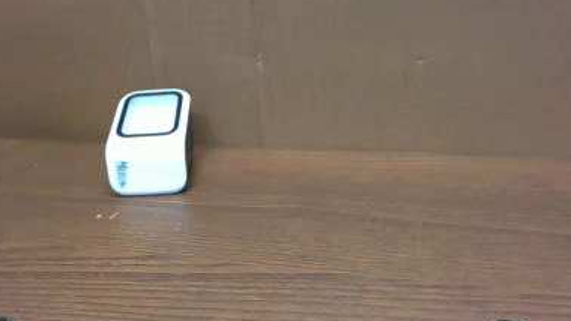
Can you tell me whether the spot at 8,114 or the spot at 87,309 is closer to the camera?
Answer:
the spot at 87,309
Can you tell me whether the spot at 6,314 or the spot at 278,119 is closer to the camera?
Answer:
the spot at 6,314
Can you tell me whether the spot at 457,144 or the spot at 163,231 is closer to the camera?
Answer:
the spot at 163,231
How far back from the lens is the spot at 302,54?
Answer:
59.9 cm
